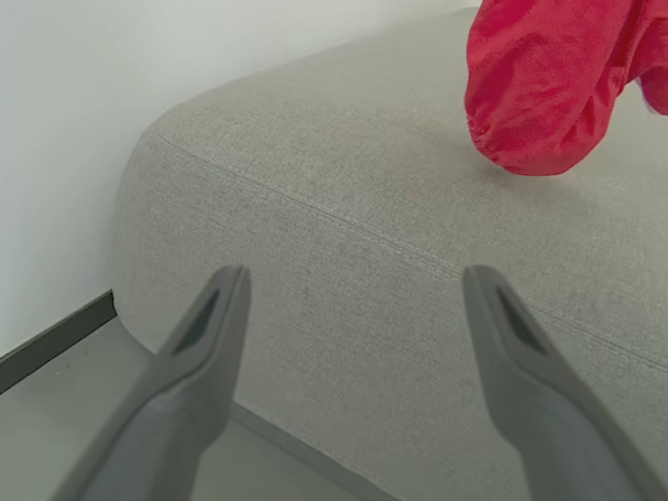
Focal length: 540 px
Pixel (442, 242) is at a depth of 15in.
Pixel (436, 350) is at a depth of 15in.
Pixel (261, 169) is at a depth of 17in.
Pixel (123, 109) is at a depth of 22in.
Pixel (316, 280) is at a depth of 16in.
Pixel (402, 263) is at a depth of 15in.
